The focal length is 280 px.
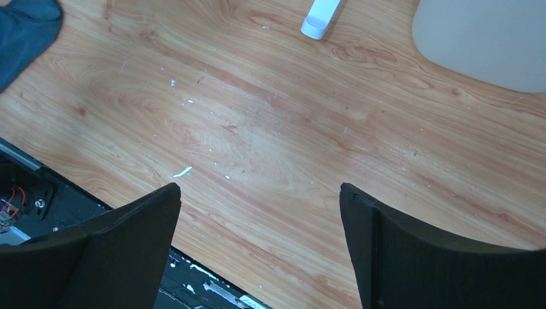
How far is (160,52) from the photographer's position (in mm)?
421

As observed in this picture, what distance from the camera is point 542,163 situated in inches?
12.54

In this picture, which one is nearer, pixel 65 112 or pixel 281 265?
pixel 281 265

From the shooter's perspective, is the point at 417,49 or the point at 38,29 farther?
the point at 38,29

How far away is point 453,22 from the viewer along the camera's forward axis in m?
0.32

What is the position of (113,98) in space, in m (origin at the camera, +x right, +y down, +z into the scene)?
(-0.251, -0.087, 0.440)

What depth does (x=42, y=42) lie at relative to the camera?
460mm

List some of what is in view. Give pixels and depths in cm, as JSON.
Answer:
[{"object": "bin", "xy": [483, 38], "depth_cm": 31.5}]

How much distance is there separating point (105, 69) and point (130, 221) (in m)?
0.44

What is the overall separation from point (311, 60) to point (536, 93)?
0.25 m

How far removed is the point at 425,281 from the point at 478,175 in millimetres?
341

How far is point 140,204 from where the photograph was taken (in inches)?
4.23

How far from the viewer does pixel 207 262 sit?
1.348 ft

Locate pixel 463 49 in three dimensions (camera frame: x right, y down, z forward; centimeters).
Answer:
(22.1, -11.9, 31.3)

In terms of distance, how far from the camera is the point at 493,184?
0.33 meters

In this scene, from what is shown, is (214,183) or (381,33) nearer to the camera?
(381,33)

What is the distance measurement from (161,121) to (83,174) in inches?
6.73

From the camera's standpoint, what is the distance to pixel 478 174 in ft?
1.09
